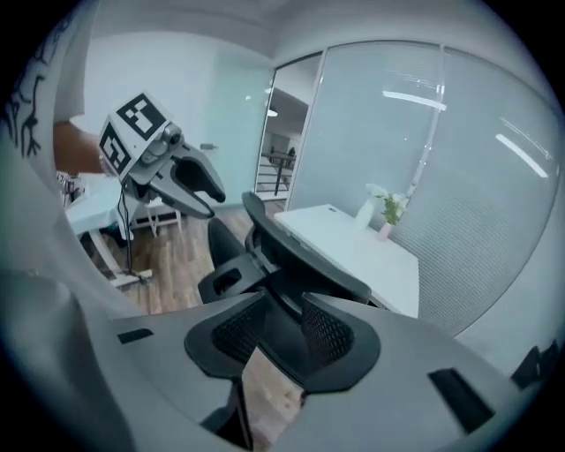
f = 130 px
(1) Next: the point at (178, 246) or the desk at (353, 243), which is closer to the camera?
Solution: desk at (353, 243)
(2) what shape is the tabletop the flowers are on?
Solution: Rectangular
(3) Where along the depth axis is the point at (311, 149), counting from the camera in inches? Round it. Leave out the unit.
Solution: 45
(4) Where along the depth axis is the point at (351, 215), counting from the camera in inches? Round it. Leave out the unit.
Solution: 39
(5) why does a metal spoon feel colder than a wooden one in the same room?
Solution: Metal conducts heat away from your hand faster than wood does, even though both are at the same temperature.
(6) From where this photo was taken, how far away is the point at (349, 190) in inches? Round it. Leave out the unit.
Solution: 38
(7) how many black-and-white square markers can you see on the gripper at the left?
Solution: Two
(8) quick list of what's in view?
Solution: A black office chair, white desks, flowers, frosted glass panels, a wood-look floor, gripper jaws and another gripper with printed markers held by someone at the left.
